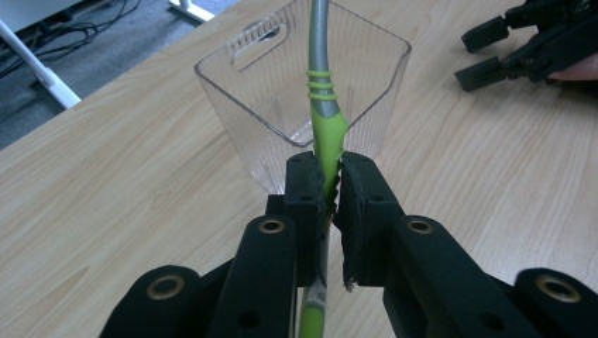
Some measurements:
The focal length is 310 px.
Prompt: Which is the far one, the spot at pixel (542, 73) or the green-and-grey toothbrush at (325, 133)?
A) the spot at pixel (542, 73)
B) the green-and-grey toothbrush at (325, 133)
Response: A)

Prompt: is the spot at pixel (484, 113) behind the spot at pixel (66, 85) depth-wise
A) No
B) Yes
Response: A)

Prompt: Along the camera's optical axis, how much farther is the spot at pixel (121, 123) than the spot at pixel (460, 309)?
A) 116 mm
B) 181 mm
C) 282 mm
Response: C)

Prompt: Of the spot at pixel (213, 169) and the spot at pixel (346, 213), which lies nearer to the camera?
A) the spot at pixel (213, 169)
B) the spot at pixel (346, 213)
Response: B)

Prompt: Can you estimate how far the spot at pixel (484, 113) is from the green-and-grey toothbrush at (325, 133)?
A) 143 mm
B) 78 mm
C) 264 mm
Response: C)

